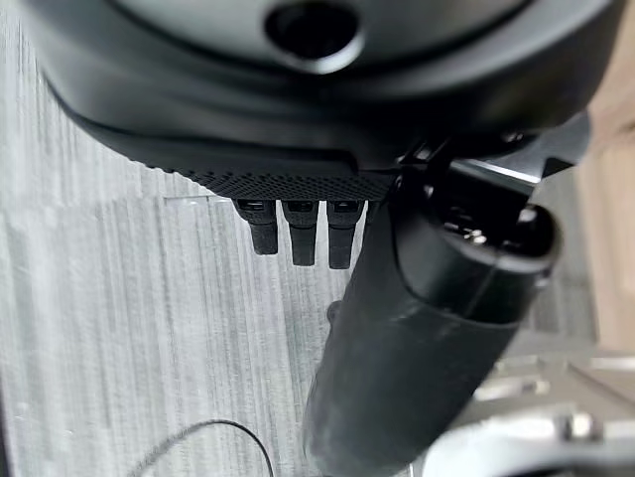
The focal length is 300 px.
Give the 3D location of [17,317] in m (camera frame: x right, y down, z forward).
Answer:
(-0.600, 0.126, 0.566)

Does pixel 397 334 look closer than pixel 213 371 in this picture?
Yes

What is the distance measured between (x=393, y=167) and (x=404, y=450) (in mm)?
86

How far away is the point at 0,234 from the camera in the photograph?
569 millimetres

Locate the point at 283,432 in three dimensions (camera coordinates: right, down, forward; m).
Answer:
(-0.095, 0.354, 0.589)

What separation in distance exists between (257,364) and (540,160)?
0.610m

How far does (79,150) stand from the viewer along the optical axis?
1.905 feet

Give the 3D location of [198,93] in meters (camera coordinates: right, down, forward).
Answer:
(-0.022, -0.026, 0.050)

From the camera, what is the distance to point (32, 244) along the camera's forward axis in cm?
57.2

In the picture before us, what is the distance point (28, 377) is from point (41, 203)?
33.2cm

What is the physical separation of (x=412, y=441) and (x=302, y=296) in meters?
0.515

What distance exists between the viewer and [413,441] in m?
0.090

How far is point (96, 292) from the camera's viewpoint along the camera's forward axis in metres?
0.574

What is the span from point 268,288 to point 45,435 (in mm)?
503

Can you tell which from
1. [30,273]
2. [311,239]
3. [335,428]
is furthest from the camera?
[30,273]

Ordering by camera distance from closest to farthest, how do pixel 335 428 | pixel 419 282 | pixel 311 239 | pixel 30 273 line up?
1. pixel 419 282
2. pixel 335 428
3. pixel 311 239
4. pixel 30 273

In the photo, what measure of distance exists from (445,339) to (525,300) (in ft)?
0.055

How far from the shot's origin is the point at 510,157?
0.176ft

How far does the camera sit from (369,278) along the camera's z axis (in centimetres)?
7.2

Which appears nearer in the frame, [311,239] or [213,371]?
[311,239]

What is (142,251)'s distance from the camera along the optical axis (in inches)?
22.80

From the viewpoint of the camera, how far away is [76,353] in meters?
0.570

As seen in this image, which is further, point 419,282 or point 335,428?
point 335,428
